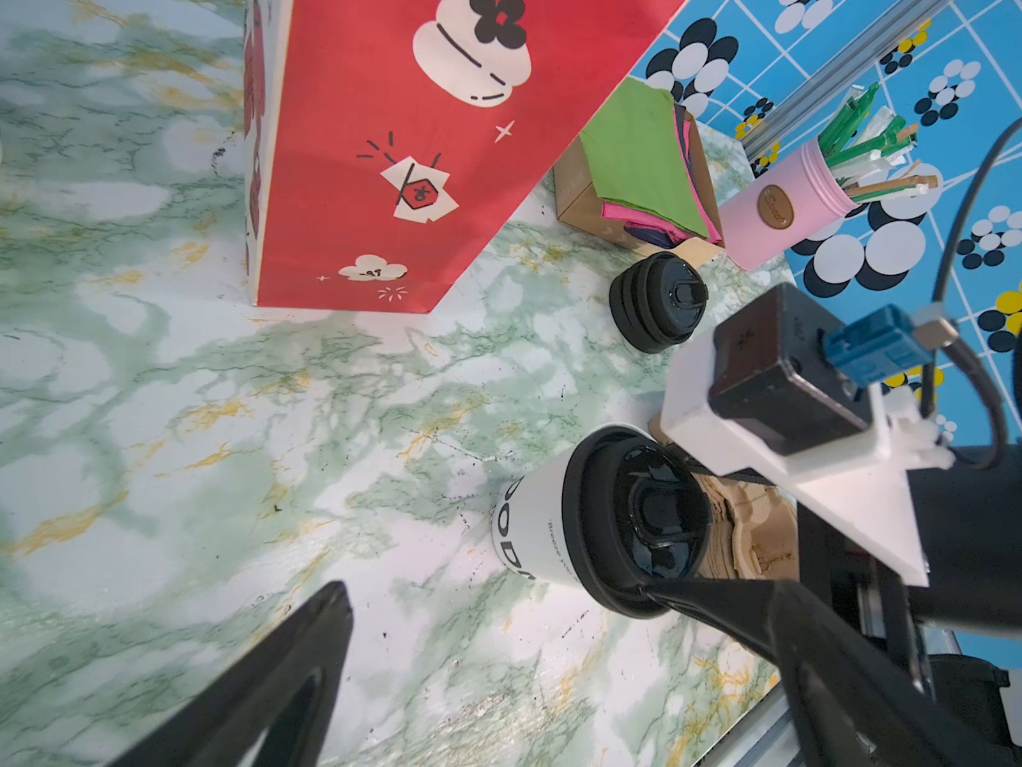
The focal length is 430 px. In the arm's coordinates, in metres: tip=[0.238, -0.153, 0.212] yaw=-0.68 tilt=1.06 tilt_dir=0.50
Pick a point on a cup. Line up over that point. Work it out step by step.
Cup: pixel (536, 525)
Spot straight below the gripper: (353, 596)
Gap right in the picture: about 0.071 m
Gap up in the picture: about 0.032 m
Picture right, in the arm's axes = (cos(yaw), sin(yaw)) = (cos(-0.68), sin(-0.68)) = (0.778, -0.629)
Picture up, in the arm's axes = (-sin(yaw), cos(yaw)) = (0.629, 0.778)
Move = gap right * picture right + gap up * picture up = 0.071 * (0.778, -0.629) + 0.032 * (0.629, 0.778) = (0.075, -0.020) m
Goal = tip + move = (0.238, -0.153) + (0.075, -0.020) = (0.313, -0.173) m
Distance to move = sqrt(0.075^2 + (-0.020)^2) = 0.078 m
Lined up already (within 0.02 m)? 0.078 >= 0.02, so no
